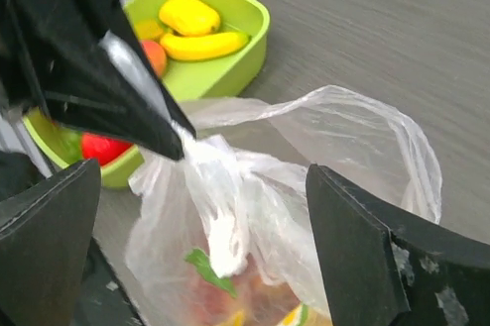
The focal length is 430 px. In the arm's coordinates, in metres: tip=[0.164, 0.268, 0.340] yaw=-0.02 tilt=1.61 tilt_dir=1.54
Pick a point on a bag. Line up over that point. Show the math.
Bag: pixel (221, 251)
Going straight down, the gripper lands: below the picture
Gap right in the picture ~ -0.022 m
Gap up in the picture ~ 0.017 m
Picture right, in the arm's axes = (cos(yaw), sin(yaw)) = (cos(-0.02), sin(-0.02)) = (1.000, -0.020)
Picture up, in the arm's axes = (-sin(yaw), cos(yaw)) = (0.020, 1.000)
Move = gap right * picture right + gap up * picture up = -0.022 * (1.000, -0.020) + 0.017 * (0.020, 1.000) = (-0.022, 0.017) m
Target = tip + move = (0.164, 0.268) + (-0.022, 0.017) = (0.142, 0.285) m
Distance to move = sqrt((-0.022)**2 + 0.017**2) = 0.028 m
Lined up before moving (within 0.02 m)? 0.028 >= 0.02, so no
